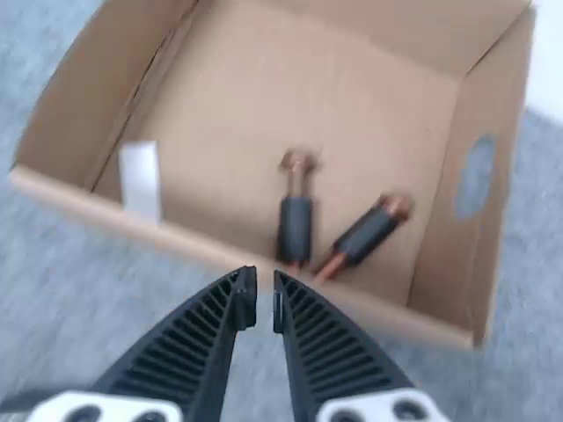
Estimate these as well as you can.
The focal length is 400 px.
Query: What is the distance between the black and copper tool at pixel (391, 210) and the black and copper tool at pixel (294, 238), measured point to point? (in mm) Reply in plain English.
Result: About 56 mm apart.
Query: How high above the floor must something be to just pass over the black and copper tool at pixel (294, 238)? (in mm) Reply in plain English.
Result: It reaches 17 mm.
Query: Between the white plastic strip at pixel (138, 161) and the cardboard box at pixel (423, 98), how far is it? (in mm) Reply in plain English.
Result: roughly 182 mm
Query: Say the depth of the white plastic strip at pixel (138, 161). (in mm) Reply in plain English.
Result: The camera is 218 mm from the white plastic strip at pixel (138, 161).
